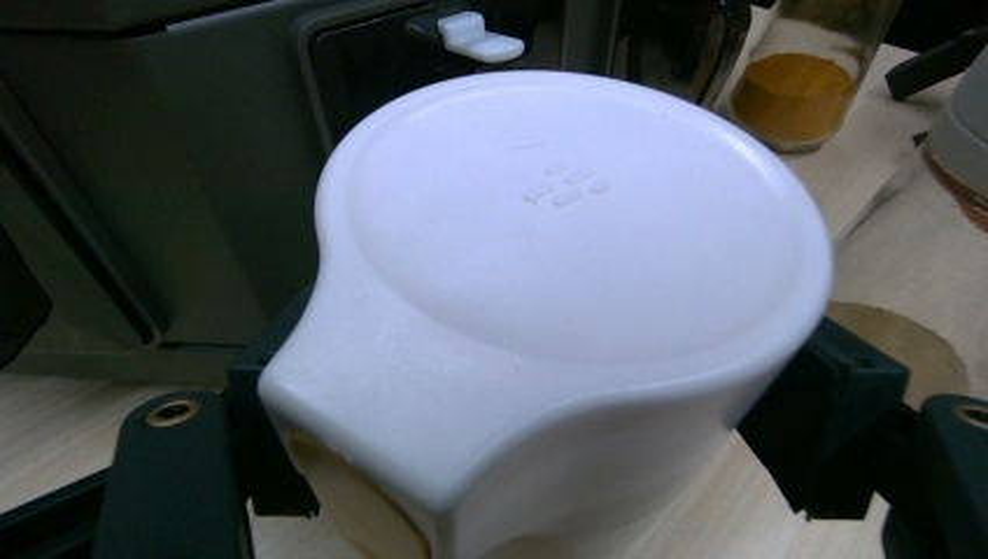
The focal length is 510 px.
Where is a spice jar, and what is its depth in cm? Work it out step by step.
Position in the image: (826, 33)
Endpoints: (762, 38), (858, 85)
Span in the image = sqrt((858 - 762)**2 + (85 - 38)**2) = 107 px
Real span ~ 5.6 cm
Distance from the camera = focal length * real span / span in the image = 510 * 5.6 / 107 = 26.7 cm
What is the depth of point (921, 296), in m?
0.12
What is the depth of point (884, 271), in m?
0.13
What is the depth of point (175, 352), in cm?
13.6
